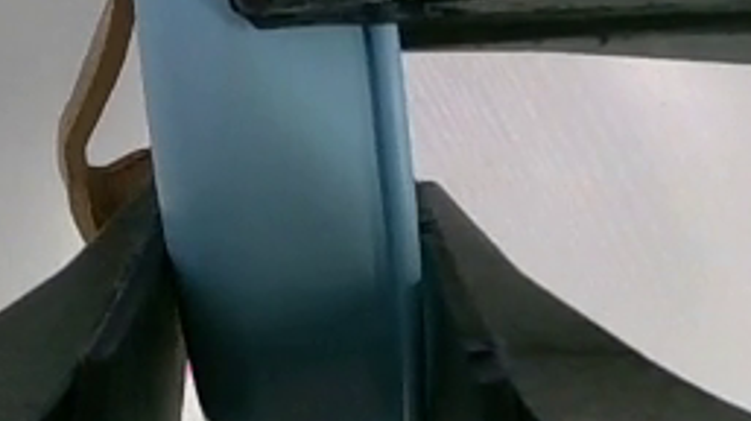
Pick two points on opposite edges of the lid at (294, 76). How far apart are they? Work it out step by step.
Actual size ≈ 2.4 cm
Edges: (147, 96), (399, 62)
Size in pixels = √((399 - 147)² + (96 - 62)²) = 254 px
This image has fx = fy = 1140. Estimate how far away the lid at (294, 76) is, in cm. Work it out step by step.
Depth = focal length · actual size / size in pixels = 1140 · 2.4 / 254 = 10.8 cm
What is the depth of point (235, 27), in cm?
10.6
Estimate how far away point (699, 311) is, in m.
0.326
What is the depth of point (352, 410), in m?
0.117
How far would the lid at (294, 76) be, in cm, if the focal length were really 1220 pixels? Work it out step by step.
Depth = focal length · actual size / size in pixels = 1220 · 2.4 / 254 = 11.5 cm
